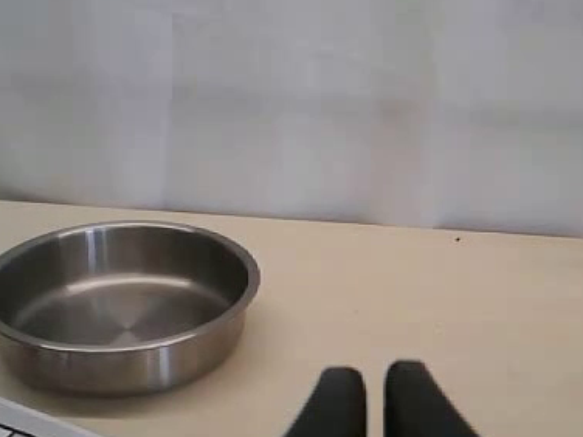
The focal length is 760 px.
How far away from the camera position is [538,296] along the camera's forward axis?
0.605 metres

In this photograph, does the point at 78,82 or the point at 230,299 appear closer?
the point at 230,299

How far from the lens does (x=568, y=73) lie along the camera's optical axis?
2.140 ft

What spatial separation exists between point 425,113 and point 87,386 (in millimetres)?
379

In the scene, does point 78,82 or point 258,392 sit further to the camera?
point 78,82

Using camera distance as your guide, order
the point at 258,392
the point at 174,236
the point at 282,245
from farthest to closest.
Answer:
the point at 282,245 > the point at 174,236 > the point at 258,392

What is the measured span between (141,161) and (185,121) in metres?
0.059

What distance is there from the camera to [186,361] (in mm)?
464

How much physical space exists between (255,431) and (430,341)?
157 millimetres

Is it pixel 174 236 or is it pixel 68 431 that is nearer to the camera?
pixel 68 431

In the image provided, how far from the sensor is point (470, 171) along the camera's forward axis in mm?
699

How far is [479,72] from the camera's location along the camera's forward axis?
65.8cm

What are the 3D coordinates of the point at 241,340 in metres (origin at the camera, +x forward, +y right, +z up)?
(0.533, -0.035, -0.085)

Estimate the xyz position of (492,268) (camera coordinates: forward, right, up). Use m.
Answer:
(0.649, 0.173, -0.043)

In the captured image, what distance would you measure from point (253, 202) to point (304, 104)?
0.109 meters

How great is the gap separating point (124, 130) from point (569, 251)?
421 mm

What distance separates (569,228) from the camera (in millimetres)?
716

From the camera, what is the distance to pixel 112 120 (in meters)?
0.706

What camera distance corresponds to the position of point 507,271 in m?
0.644

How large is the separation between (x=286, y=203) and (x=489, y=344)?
263 millimetres

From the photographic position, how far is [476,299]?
59.9 centimetres

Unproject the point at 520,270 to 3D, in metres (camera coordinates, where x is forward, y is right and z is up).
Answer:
(0.648, 0.197, -0.045)

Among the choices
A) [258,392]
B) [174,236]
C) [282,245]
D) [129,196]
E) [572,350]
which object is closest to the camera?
[258,392]
